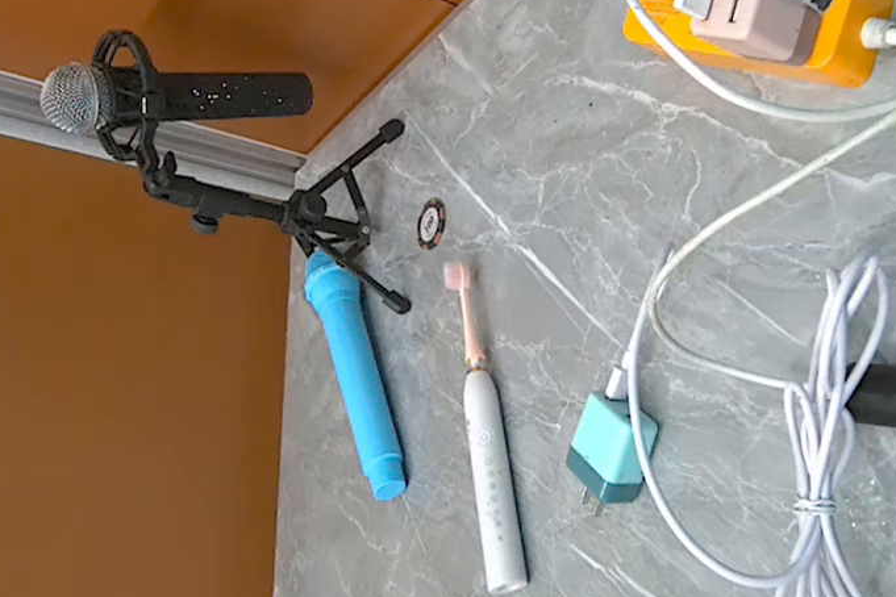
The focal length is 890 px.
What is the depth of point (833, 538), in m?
0.40
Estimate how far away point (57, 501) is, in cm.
79.4
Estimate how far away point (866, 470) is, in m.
0.39
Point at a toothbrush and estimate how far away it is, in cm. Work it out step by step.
Location: (494, 489)
Edge pixels: (455, 260), (509, 591)
Apparent span = sqrt((509 - 455)**2 + (591 - 260)**2) = 335 px
Actual span ~ 21.9 cm
Depth = focal length * actual span / apparent span = 890 * 21.9 / 335 = 58.2 cm
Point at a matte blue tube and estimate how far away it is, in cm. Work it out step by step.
Location: (328, 280)
Edge pixels: (320, 251), (400, 495)
Apparent span = sqrt((400 - 320)**2 + (495 - 251)**2) = 257 px
Actual span ~ 22.1 cm
Depth = focal length * actual span / apparent span = 890 * 22.1 / 257 = 76.5 cm
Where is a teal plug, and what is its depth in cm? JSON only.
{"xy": [608, 472], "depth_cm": 47.4}
